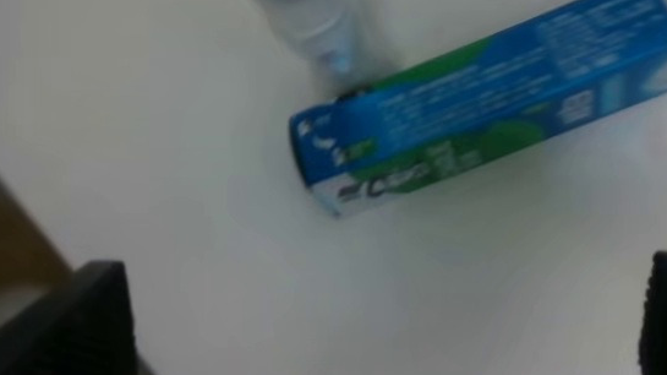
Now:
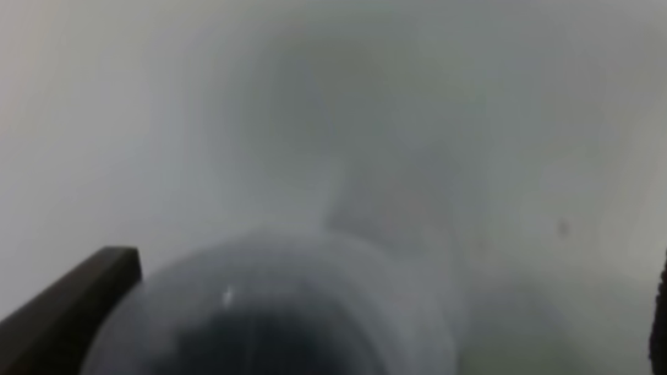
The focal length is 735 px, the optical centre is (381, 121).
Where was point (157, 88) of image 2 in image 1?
[238, 43]
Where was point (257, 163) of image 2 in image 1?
[293, 55]
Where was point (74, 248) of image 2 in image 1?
[220, 119]
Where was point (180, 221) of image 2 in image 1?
[265, 90]
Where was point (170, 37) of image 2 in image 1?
[237, 20]
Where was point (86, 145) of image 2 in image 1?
[212, 77]
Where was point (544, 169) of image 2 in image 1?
[424, 9]
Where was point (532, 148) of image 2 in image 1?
[417, 3]
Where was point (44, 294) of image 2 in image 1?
on the gripper
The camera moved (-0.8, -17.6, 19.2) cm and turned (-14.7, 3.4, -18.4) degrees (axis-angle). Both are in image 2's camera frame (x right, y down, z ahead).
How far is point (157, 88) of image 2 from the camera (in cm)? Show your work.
Same point in image 1: (238, 43)
Lens distortion: small
With the camera's turn undone = (238, 43) rotated by (14.7, -3.4, 18.4) degrees = (247, -210)
Disparity in y = -210 − 88 = -298 px
Pixels from centre = -210 − 121 = -331 px
Depth = (focal length × move down − pixels from centre × move ahead) / disparity = (735 × (-17.6) − (-331) × 19.2) / (-298) = (-12936 − (-6355.2)) / (-298) = -6580.8 / (-298) = 22.1 cm
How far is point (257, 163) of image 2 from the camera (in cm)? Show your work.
Same point in image 1: (293, 55)
Lens distortion: small
With the camera's turn undone = (293, 55) rotated by (14.7, -3.4, 18.4) degrees = (301, -176)
Disparity in y = -176 − 163 = -339 px
Pixels from centre = -176 − 121 = -297 px
Depth = (focal length × move down − pixels from centre × move ahead) / disparity = (735 × (-17.6) − (-297) × 19.2) / (-339) = (-12936 − (-5702.4)) / (-339) = -7233.6 / (-339) = 21.3 cm
